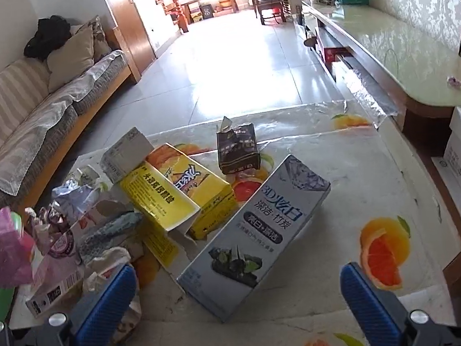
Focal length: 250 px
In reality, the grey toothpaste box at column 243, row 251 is 4.6 cm wide.
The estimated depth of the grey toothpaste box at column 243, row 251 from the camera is 18.4 cm.
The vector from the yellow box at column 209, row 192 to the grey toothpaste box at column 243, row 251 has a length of 7.7 cm.
